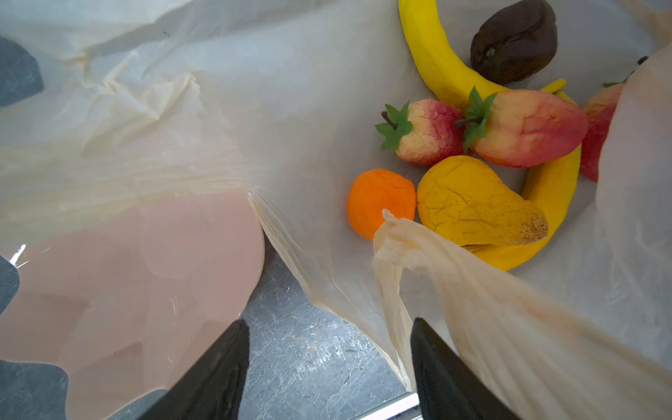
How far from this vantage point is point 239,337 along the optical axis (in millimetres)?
85

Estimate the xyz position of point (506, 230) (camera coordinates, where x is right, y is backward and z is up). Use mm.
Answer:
(118, -158, -18)

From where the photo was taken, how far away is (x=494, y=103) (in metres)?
0.177

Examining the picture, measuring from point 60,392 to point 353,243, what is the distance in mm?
347

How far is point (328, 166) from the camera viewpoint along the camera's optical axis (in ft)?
0.791

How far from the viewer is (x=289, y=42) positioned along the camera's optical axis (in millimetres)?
261

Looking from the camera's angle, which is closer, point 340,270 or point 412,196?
point 412,196

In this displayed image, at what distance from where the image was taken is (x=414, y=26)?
8.27 inches

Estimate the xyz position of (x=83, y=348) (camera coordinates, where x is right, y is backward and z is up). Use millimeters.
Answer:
(-217, -207, -121)

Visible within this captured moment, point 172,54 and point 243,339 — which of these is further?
point 172,54

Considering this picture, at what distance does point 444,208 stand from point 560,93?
14.6 centimetres

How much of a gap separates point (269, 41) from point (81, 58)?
9.64 inches

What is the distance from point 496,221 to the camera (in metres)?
0.160

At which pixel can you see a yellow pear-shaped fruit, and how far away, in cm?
(473, 203), 16.5 cm

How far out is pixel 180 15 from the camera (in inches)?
11.10

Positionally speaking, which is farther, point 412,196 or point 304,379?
point 304,379

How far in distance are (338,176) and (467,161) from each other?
0.374 ft

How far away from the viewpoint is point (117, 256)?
246 mm

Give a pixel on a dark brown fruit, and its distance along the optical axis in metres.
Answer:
(515, 39), 0.184 metres
